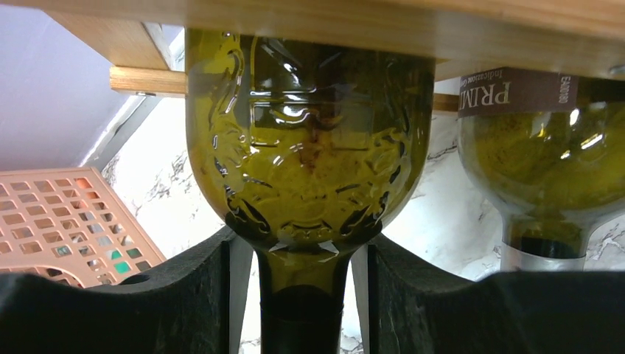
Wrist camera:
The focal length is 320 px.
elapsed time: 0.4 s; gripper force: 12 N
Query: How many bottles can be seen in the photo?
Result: Two bottles
Query: From the camera, how far is the point at (539, 210) (cm)?
Result: 12.2 centimeters
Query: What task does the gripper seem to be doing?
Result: Handling a bottle in a wooden rack
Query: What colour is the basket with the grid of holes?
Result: The basket is pink.
Query: Does the point at (317, 60) fall at a range of less than 10 centimeters from the camera? (yes/no)
Result: Yes
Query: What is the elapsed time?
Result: The elapsed time is 0.4 s.
